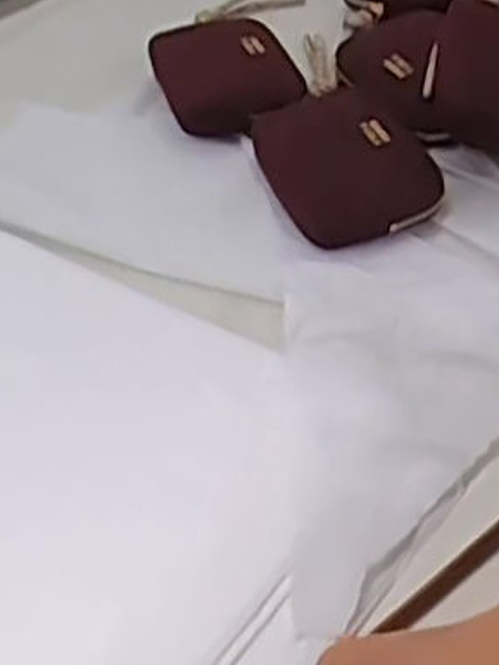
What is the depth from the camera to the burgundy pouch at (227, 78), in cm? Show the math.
Edges: (167, 103), (284, 47)
True span across the line of sight ≈ 8.4 cm
Span in the image = sqrt((284 - 167)^2 + (103 - 47)^2) = 130 px
Focal length ≈ 1040 px
Depth = focal length * true span / span in the image = 1040 * 8.4 / 130 = 67.2 cm
